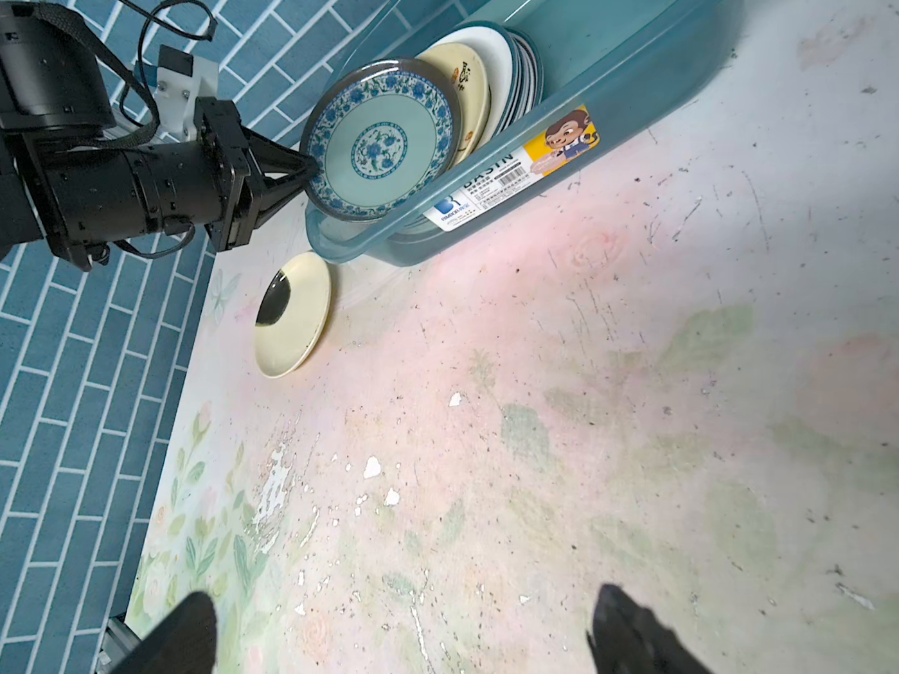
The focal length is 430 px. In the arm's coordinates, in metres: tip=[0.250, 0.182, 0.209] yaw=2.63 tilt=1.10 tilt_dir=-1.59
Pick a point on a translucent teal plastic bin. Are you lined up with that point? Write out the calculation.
Translucent teal plastic bin: at (623, 5)
Spot straight below the gripper: (650, 590)
Gap right in the picture ≈ 0.070 m (measured parallel to the ground, though from here the point appears left of the landing spot)
Gap up in the picture ≈ 0.386 m
Picture right, in the arm's axes = (cos(yaw), sin(yaw)) = (cos(2.63), sin(2.63)) = (-0.872, 0.490)
Picture up, in the arm's axes = (-sin(yaw), cos(yaw)) = (-0.490, -0.872)
Move = gap right · picture right + gap up · picture up = 0.070 · (-0.872, 0.490) + 0.386 · (-0.490, -0.872) = (-0.250, -0.302) m
Goal = tip + move = (0.250, 0.182) + (-0.250, -0.302) = (0.000, -0.120) m
Distance to move = √((-0.250)² + (-0.302)²) = 0.392 m
Lined up (within 0.02 m)? 0.392 ≥ 0.02, so no
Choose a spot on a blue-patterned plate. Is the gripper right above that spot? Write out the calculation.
Blue-patterned plate: at (383, 128)
Spot straight below the gripper: (650, 590)
Gap right in the picture ≈ -0.112 m
Gap up in the picture ≈ 0.332 m
Picture right, in the arm's axes = (cos(yaw), sin(yaw)) = (cos(2.63), sin(2.63)) = (-0.872, 0.490)
Picture up, in the arm's axes = (-sin(yaw), cos(yaw)) = (-0.490, -0.872)
Move = gap right · picture right + gap up · picture up = -0.112 · (-0.872, 0.490) + 0.332 · (-0.490, -0.872) = (-0.065, -0.344) m
Goal = tip + move = (0.250, 0.182) + (-0.065, -0.344) = (0.185, -0.162) m
Distance to move = √((-0.065)² + (-0.344)²) = 0.350 m
Lined up (within 0.02 m)? 0.350 ≥ 0.02, so no
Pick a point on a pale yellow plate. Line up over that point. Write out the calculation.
Pale yellow plate: at (452, 56)
Spot straight below the gripper: (650, 590)
Gap right in the picture ≈ -0.054 m
Gap up in the picture ≈ 0.394 m
Picture right, in the arm's axes = (cos(yaw), sin(yaw)) = (cos(2.63), sin(2.63)) = (-0.872, 0.490)
Picture up, in the arm's axes = (-sin(yaw), cos(yaw)) = (-0.490, -0.872)
Move = gap right · picture right + gap up · picture up = -0.054 · (-0.872, 0.490) + 0.394 · (-0.490, -0.872) = (-0.146, -0.370) m
Goal = tip + move = (0.250, 0.182) + (-0.146, -0.370) = (0.104, -0.188) m
Distance to move = √((-0.146)² + (-0.370)²) = 0.398 m
Lined up before moving (within 0.02 m)? 0.398 ≥ 0.02, so no
